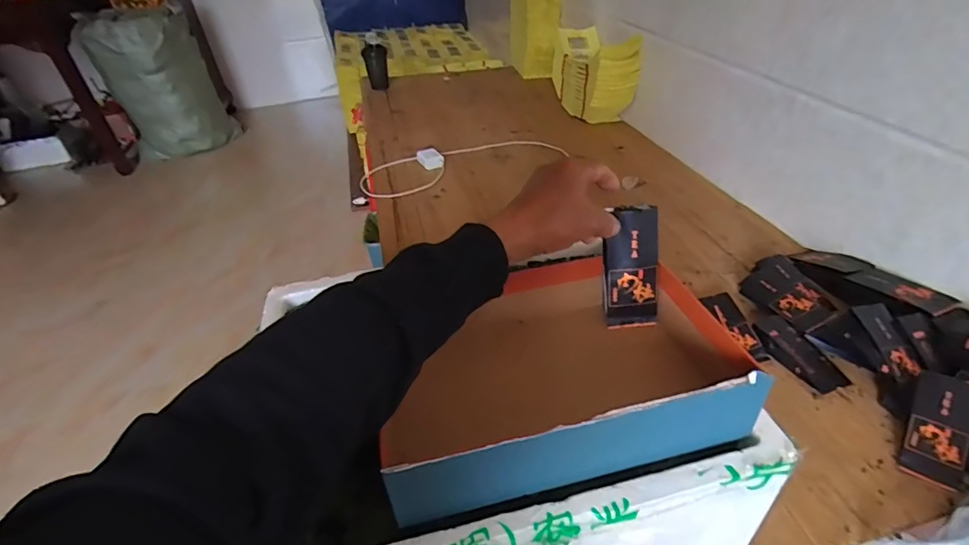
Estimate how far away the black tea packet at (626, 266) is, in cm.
51.6
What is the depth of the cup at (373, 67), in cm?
175.7
